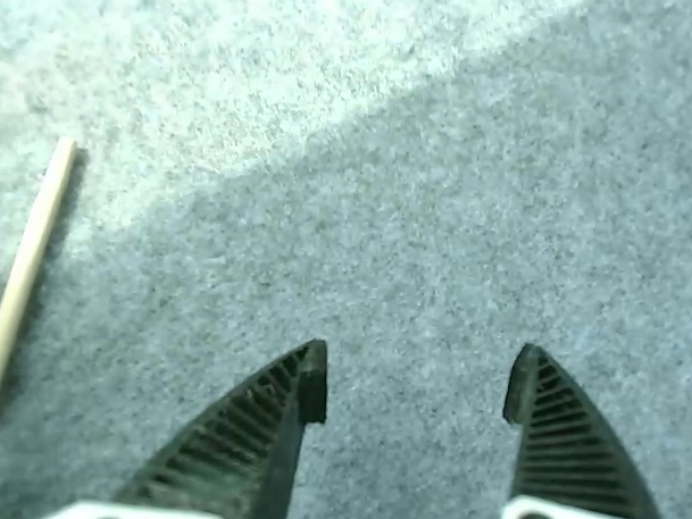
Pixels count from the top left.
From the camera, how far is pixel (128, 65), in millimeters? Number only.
167
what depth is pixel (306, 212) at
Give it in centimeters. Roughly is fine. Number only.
16
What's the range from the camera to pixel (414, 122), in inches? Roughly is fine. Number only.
7
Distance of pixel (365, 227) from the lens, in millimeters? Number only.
164
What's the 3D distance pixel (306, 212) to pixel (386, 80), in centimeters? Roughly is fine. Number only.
6
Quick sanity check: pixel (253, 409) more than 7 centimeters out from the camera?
yes
